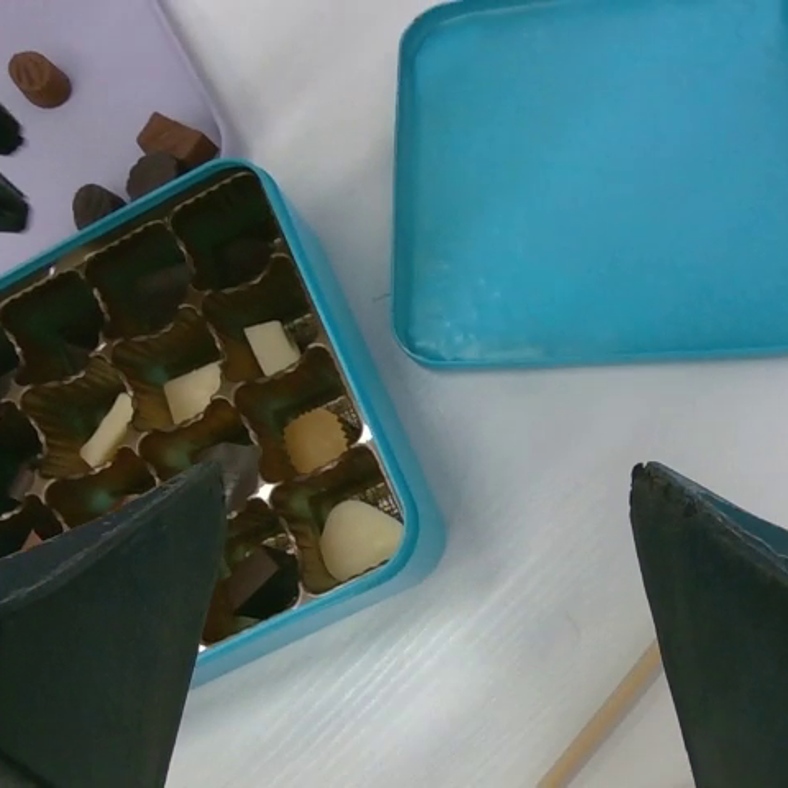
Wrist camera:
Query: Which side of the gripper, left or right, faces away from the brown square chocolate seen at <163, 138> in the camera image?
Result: Right.
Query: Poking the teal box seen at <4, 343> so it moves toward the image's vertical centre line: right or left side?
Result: Left.
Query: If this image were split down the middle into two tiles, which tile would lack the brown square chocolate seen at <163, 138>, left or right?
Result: Right.
